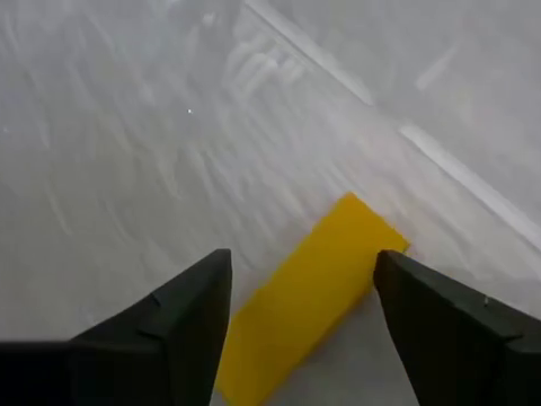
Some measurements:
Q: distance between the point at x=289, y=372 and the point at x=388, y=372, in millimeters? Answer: 32
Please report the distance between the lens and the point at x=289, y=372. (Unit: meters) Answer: 0.116
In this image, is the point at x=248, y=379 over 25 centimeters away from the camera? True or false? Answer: false
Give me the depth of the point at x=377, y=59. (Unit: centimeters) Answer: 13.3
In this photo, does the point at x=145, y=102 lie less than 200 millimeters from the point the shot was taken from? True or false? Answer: true
